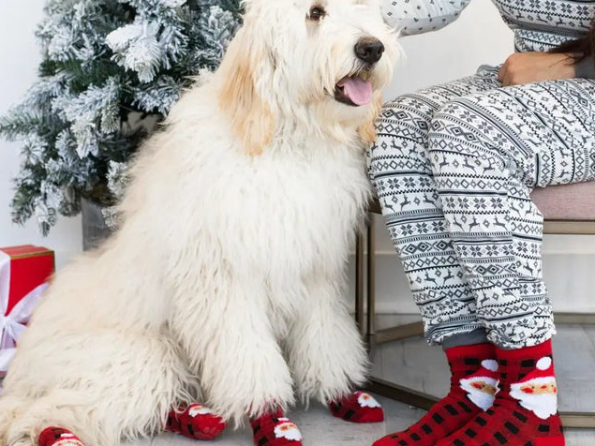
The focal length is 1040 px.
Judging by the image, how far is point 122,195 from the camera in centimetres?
231

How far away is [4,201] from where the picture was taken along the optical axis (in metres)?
2.85

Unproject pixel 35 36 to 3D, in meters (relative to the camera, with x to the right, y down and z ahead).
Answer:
(-0.62, -0.44, 2.47)

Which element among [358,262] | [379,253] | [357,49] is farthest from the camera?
[379,253]

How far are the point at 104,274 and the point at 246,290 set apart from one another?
340 millimetres

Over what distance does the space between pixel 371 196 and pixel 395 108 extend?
174mm

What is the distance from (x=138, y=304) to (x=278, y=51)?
0.57 m

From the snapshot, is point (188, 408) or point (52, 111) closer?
point (188, 408)

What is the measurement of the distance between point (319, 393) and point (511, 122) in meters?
0.65

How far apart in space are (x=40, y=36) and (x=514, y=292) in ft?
4.06

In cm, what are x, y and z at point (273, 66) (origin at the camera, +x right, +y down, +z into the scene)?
(-4, -27, 178)

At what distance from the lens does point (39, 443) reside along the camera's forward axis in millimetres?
1856

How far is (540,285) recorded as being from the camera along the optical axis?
180cm

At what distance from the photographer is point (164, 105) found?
2.26m

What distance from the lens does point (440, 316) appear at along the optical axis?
188 cm

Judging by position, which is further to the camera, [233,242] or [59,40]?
[59,40]

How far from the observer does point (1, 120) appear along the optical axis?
7.86 feet

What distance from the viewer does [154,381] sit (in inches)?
77.0

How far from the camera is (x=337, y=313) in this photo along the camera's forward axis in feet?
6.61

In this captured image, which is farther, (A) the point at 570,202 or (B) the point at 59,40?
(B) the point at 59,40

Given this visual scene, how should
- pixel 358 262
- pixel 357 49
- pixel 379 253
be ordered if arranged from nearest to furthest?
pixel 357 49
pixel 358 262
pixel 379 253

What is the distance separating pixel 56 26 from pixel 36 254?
1.68 feet

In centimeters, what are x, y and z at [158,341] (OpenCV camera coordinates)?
(-26, 22, 198)
